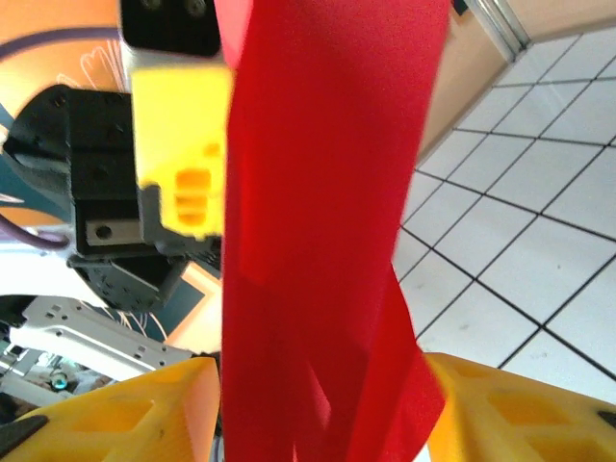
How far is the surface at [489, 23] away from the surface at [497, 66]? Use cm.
About 8 cm apart.
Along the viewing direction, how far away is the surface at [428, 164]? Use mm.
Estimated at 676 mm.
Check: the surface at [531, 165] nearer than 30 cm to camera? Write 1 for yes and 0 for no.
0
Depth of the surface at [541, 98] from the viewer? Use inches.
Somewhere near 22 in.
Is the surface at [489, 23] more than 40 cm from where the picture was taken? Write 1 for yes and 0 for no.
1
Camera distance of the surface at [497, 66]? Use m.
Estimated at 0.76 m.
